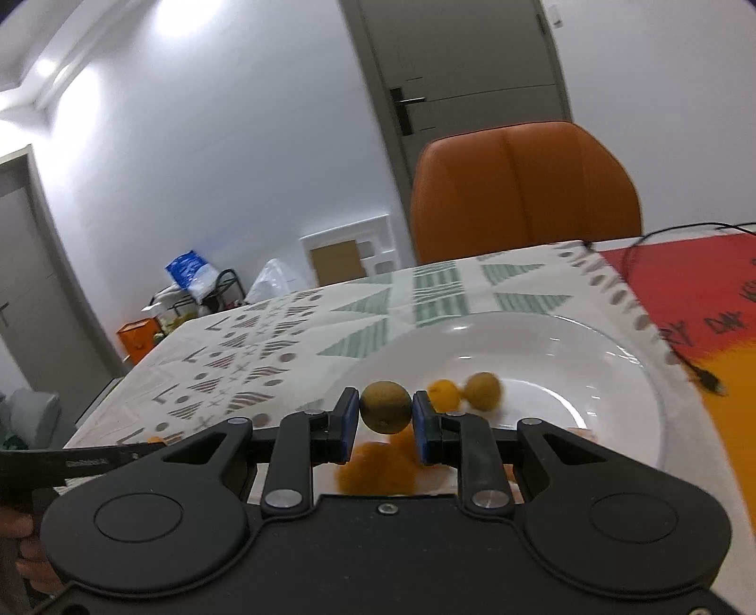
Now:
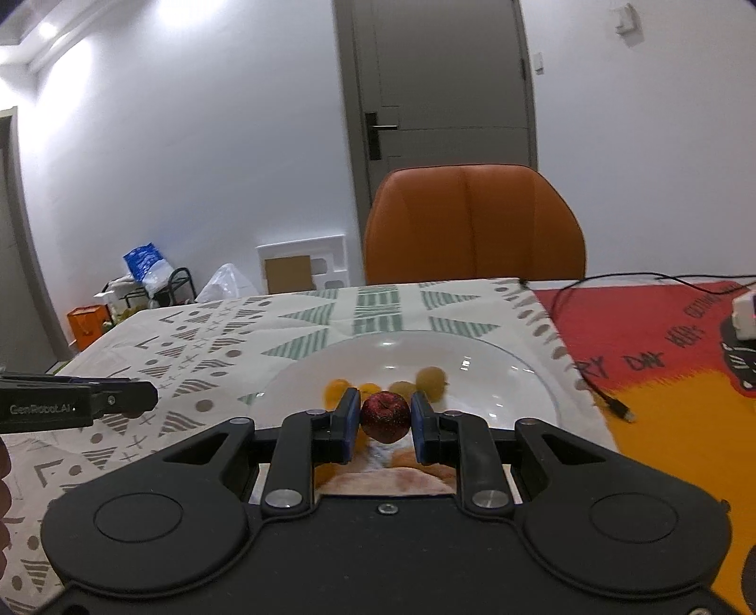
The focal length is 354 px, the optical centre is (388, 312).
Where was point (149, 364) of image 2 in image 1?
[198, 378]
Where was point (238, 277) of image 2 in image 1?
[285, 271]
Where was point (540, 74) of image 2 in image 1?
[559, 27]
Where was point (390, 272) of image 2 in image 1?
[441, 247]
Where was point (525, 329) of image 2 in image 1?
[600, 297]
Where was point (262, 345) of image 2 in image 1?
[316, 345]
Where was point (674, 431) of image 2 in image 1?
out of view
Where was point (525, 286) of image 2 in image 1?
[590, 249]
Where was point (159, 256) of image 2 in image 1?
[202, 261]
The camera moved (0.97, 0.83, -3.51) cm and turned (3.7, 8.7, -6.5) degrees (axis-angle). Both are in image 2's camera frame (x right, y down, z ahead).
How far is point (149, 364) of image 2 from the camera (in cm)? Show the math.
Same point in image 1: (198, 378)
Lens distortion: too large to triangulate
Depth ≈ 36.8 cm
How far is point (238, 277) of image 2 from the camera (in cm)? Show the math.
Same point in image 1: (285, 271)
Lens distortion: too large to triangulate
Depth ≈ 164.4 cm
